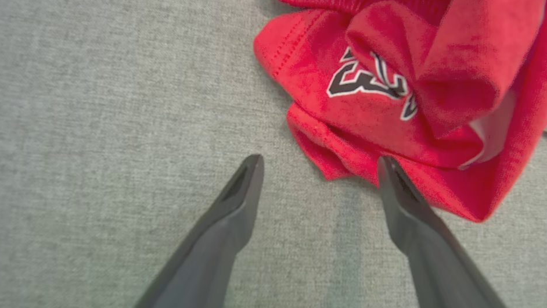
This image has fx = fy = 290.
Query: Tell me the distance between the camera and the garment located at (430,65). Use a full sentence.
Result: From where the picture was taken, the garment located at (430,65) is about 8.2 centimetres away.
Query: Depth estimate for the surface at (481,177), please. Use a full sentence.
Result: The z-distance from the camera to the surface at (481,177) is 9.4 centimetres.
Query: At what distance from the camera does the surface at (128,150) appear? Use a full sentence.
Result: The depth of the surface at (128,150) is 11.4 centimetres.
